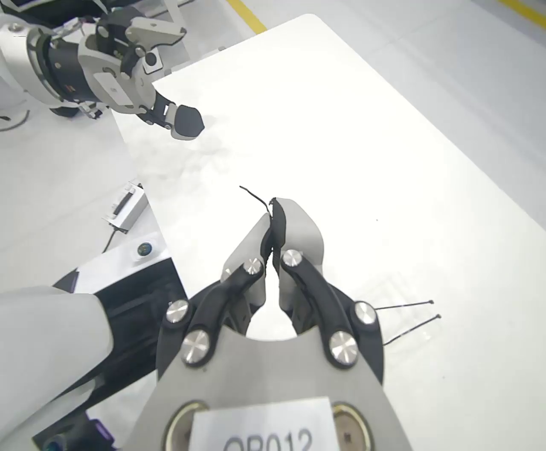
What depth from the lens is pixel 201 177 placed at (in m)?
0.394

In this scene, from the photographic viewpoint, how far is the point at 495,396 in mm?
268

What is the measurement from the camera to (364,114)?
418mm

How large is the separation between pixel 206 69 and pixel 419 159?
20.97 inches

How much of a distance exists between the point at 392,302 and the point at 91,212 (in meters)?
1.566

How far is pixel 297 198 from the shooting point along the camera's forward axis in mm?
372

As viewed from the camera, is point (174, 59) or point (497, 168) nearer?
point (497, 168)

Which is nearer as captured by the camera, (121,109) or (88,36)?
(88,36)

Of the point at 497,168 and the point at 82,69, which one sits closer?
the point at 82,69

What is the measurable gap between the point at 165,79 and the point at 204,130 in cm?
19.7

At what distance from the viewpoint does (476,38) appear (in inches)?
50.00

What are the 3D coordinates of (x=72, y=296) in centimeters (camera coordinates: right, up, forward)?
(-39.8, -16.0, 36.4)

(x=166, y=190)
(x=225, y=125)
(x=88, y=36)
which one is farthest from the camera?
(x=225, y=125)

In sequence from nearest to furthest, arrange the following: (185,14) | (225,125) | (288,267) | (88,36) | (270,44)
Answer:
(288,267) → (88,36) → (225,125) → (270,44) → (185,14)

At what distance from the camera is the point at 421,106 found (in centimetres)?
117.5

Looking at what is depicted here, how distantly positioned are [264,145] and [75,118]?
5.833 feet

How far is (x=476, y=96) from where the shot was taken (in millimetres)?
1161

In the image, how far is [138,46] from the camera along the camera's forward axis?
0.190 metres

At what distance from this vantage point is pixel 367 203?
1.186 ft

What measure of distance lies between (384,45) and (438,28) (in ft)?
1.269

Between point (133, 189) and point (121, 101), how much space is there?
1050mm

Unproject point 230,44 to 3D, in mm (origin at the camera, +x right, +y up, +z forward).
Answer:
(-359, 1296, 1455)

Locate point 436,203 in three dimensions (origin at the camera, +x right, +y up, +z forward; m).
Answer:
(0.292, 0.021, 0.354)
